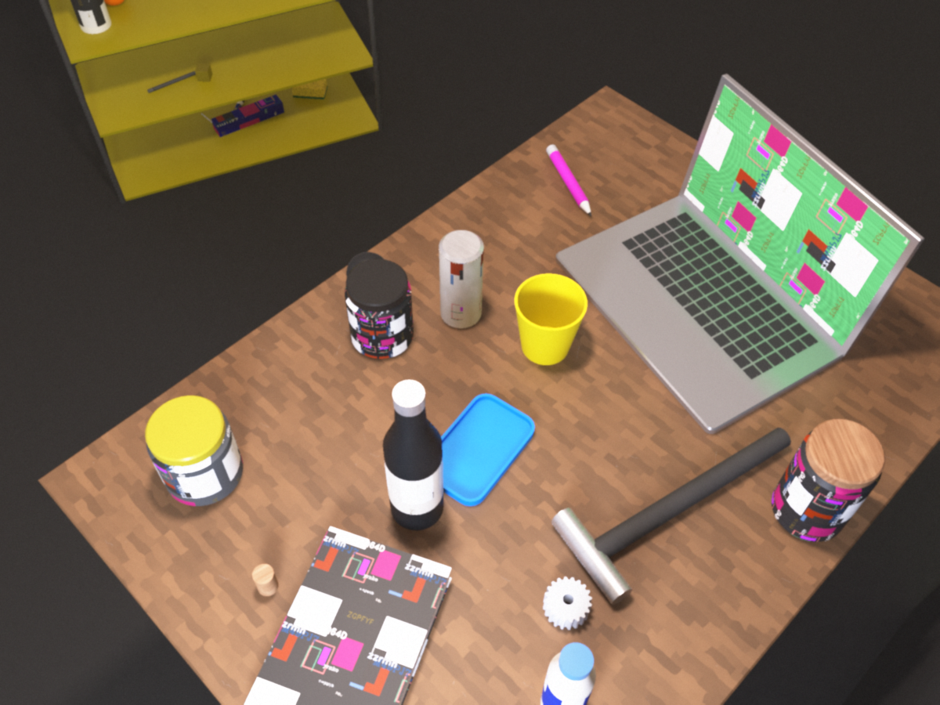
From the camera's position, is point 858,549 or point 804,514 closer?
point 804,514

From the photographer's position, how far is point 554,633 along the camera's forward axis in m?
0.98

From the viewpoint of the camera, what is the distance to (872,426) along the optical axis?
113.0 cm

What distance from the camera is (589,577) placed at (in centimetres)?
101.4

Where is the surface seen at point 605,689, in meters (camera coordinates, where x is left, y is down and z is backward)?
(-0.136, 0.338, -0.945)

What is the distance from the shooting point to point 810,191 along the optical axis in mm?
1129

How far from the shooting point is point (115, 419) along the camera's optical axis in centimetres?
194.3

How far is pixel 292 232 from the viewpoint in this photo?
88.76 inches

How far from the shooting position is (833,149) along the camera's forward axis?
244.8 centimetres

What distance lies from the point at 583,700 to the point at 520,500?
0.847ft

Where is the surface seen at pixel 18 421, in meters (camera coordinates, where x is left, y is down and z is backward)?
(0.929, 0.141, -1.938)

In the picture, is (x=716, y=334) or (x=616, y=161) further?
(x=616, y=161)

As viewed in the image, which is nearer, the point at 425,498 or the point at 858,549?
the point at 425,498

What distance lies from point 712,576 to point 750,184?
0.51 m

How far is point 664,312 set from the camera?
1.21 m

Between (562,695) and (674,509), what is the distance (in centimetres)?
27.2

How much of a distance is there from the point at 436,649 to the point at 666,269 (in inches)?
23.04

